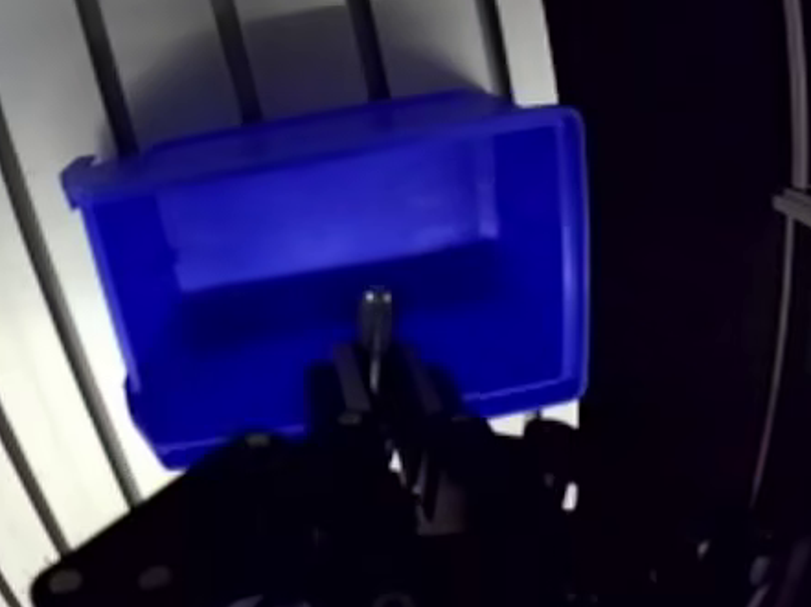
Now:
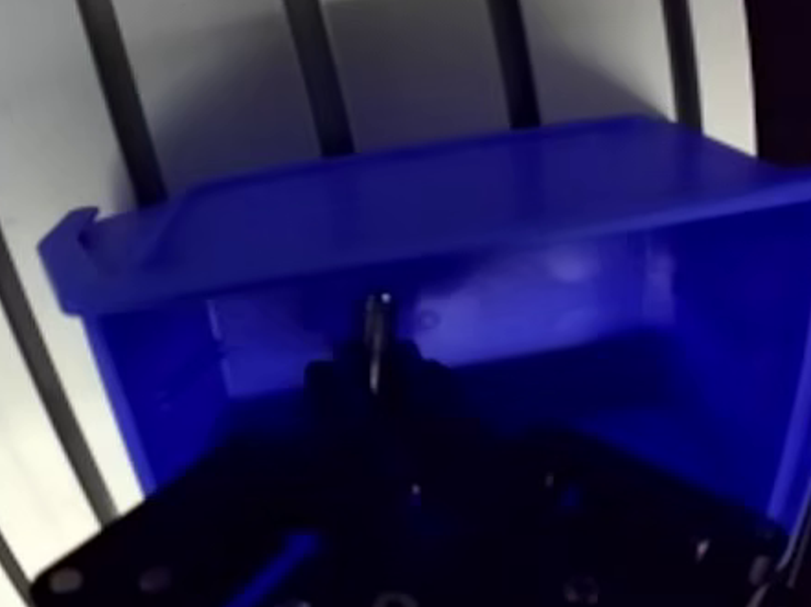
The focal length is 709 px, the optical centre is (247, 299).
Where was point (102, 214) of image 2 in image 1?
[96, 161]
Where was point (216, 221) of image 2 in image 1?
[171, 157]
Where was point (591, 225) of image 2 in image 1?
[381, 140]
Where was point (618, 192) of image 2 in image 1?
[410, 126]
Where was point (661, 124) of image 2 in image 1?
[479, 94]
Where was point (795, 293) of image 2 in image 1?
[552, 192]
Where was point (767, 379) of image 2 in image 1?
[549, 257]
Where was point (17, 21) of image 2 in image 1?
[39, 33]
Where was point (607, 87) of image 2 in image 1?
[438, 71]
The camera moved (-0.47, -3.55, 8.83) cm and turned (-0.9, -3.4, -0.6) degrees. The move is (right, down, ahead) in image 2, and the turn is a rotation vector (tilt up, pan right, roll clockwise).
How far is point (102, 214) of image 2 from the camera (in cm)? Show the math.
In image 1: (96, 161)
Lens distortion: small
Without the rotation = (96, 161) rotated by (0.9, 3.4, 0.6) degrees = (141, 150)
Parallax in y = 150 − 214 = -64 px
Pixels from centre = 150 − 299 = -149 px
Depth = (focal length × move down − pixels from centre × move ahead) / parallax = (709 × (-3.55) − (-149) × 8.83) / (-64) = (-2516.95 − (-1315.67)) / (-64) = -1201.28 / (-64) = 18.8 cm
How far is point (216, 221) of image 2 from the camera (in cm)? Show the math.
In image 1: (171, 157)
Lens distortion: small
Without the rotation = (171, 157) rotated by (0.9, 3.4, 0.6) degrees = (215, 145)
Parallax in y = 145 − 221 = -76 px
Pixels from centre = 145 − 299 = -154 px
Depth = (focal length × move down − pixels from centre × move ahead) / parallax = (709 × (-3.55) − (-154) × 8.83) / (-76) = (-2516.95 − (-1359.82)) / (-76) = -1157.13 / (-76) = 15.2 cm
